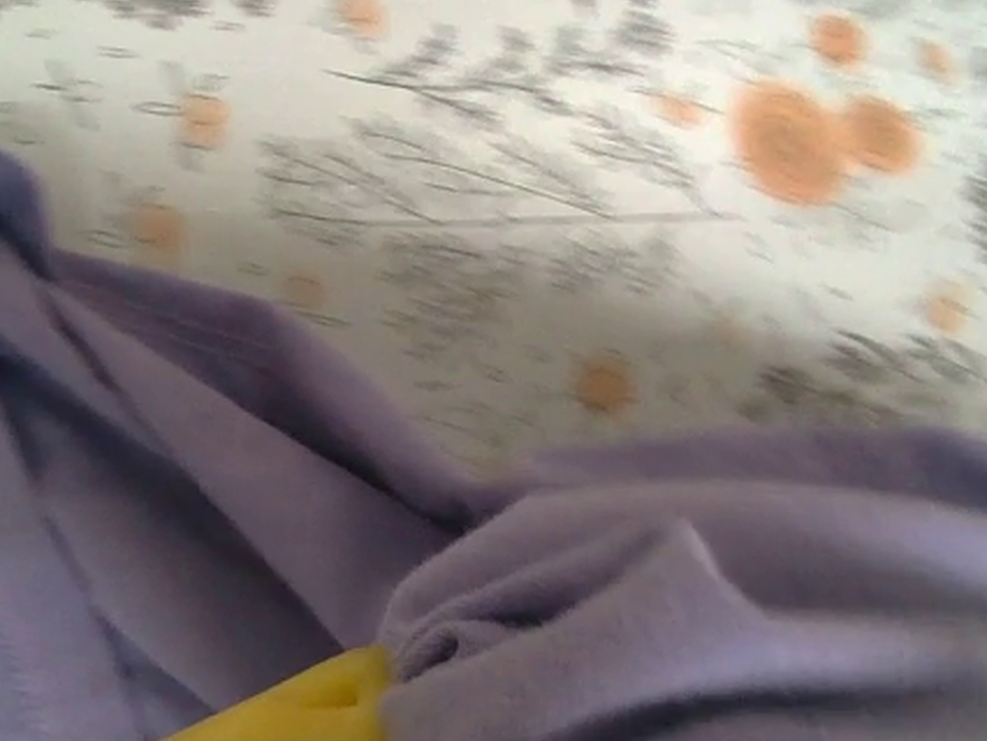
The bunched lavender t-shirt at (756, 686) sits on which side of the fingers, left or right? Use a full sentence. In the photo, the bunched lavender t-shirt at (756, 686) is found to the right of the gripper.
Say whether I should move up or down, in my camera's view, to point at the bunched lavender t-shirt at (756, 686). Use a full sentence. In image space, the end effector points at the bunched lavender t-shirt at (756, 686) after moving up.
